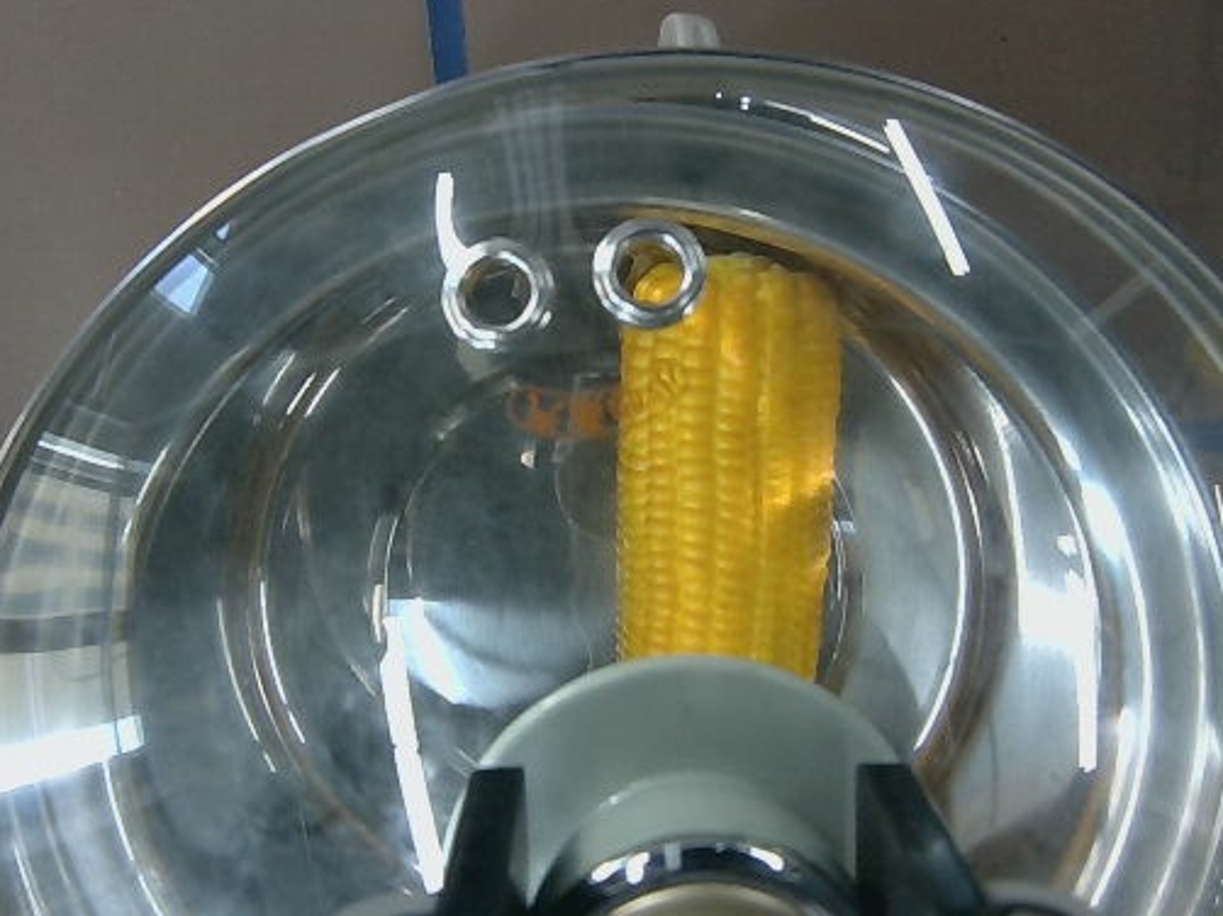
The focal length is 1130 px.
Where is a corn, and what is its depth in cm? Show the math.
Pixel: (727, 388)
Edges: (620, 460), (832, 468)
Size in pixels = √((832 − 620)² + (468 − 460)²) = 212 px
True size ≈ 5.0 cm
Distance from the camera = focal length × true size / size in pixels = 1130 × 5.0 / 212 = 26.7 cm
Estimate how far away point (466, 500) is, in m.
0.275
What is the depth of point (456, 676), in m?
0.278
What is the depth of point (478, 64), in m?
0.325
